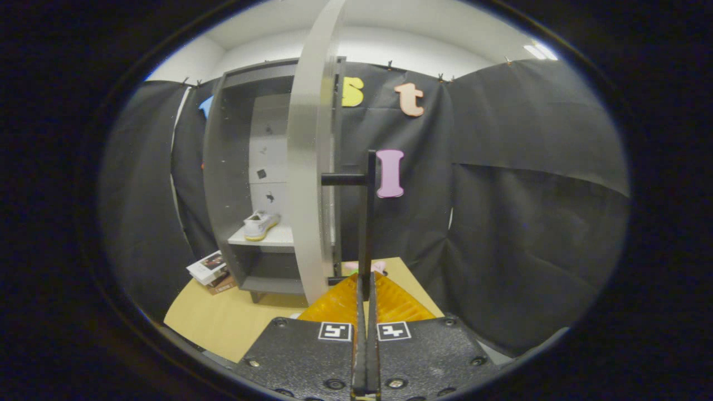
The shoe cabinet at pixel 223,184 and the point at 245,120: distance?
147 mm
Quick one: depth of the point at 250,205?
315 mm
